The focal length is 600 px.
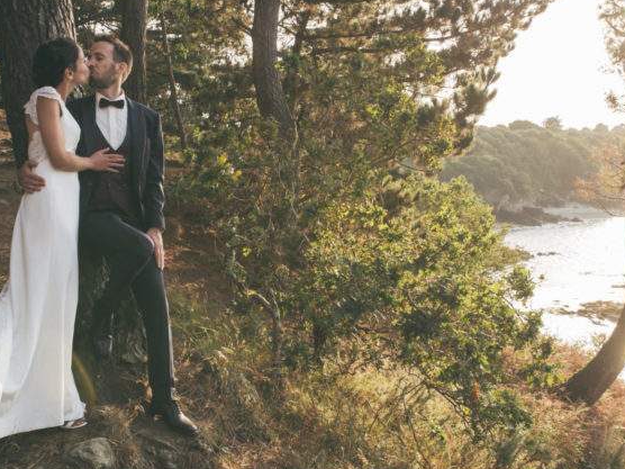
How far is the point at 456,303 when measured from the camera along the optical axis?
13.7 feet

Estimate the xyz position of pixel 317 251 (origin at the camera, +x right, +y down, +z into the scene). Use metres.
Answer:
(0.05, 0.13, 4.85)

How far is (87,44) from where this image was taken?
17013 millimetres

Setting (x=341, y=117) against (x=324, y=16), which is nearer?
(x=341, y=117)

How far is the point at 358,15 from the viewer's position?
11712mm

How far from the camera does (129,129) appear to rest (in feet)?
10.3

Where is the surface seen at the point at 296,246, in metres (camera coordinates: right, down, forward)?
(-0.13, 0.10, 5.08)

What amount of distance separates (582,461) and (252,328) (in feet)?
17.0

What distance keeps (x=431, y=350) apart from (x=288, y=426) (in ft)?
3.69

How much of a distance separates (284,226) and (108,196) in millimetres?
2572

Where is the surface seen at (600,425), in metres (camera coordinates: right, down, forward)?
(4.37, 2.88, 9.05)

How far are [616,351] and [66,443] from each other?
871cm

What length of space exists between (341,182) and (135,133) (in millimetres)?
3109

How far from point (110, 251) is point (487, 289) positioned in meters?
2.69

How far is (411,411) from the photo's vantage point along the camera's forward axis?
15.9ft

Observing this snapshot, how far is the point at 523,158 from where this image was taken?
63.4 meters

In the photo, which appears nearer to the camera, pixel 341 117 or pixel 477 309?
pixel 477 309

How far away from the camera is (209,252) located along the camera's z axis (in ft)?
25.1

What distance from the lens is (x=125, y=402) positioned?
3370 millimetres

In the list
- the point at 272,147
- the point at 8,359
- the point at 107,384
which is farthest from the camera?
the point at 272,147

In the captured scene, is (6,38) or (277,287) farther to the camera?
(277,287)

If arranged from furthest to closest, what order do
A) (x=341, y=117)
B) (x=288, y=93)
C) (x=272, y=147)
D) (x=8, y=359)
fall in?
1. (x=288, y=93)
2. (x=341, y=117)
3. (x=272, y=147)
4. (x=8, y=359)

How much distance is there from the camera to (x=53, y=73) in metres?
2.90
